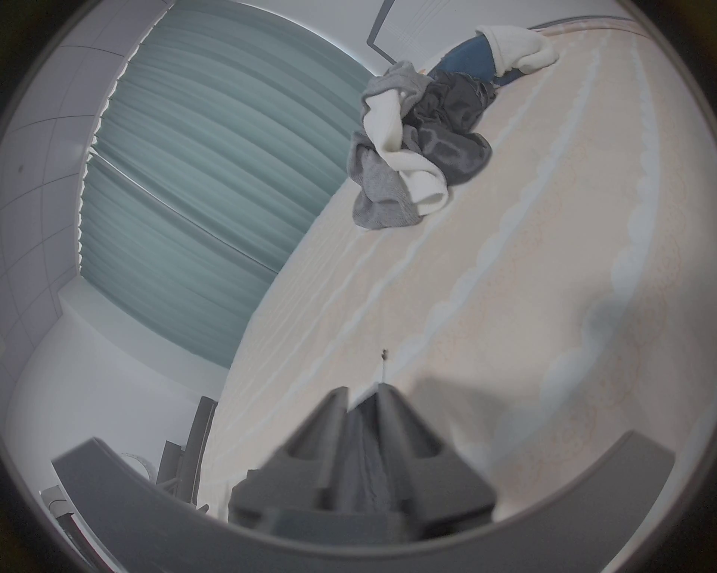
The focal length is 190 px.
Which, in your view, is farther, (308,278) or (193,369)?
(193,369)

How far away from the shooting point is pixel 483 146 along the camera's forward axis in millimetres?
149

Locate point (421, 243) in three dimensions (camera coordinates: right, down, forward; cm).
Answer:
(5.9, -4.1, 17.3)

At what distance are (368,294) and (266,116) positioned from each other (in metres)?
1.56

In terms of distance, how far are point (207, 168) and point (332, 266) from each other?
1.54 metres

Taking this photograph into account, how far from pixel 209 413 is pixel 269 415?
2387 mm

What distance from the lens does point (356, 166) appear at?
0.868ft

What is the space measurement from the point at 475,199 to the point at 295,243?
151.1cm

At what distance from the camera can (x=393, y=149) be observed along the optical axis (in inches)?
6.82

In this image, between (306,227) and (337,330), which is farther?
(306,227)

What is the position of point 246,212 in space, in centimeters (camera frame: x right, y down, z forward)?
(-85.7, -57.3, 131.0)

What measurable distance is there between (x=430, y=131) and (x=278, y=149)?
1410 mm

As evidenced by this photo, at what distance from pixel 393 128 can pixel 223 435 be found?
0.83 m

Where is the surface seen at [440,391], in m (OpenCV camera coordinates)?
(0.045, 0.058, 0.094)

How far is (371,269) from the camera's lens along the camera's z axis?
22.6 cm

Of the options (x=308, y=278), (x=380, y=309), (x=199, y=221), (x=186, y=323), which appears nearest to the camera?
(x=380, y=309)

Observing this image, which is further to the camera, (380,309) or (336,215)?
(336,215)

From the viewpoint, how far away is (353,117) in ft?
3.62

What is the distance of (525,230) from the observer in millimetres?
94

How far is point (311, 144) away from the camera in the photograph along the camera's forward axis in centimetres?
115.4

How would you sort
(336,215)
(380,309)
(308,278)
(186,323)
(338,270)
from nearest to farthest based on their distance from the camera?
(380,309) < (338,270) < (308,278) < (336,215) < (186,323)

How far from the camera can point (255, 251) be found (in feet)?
4.85

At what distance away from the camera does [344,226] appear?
0.44m
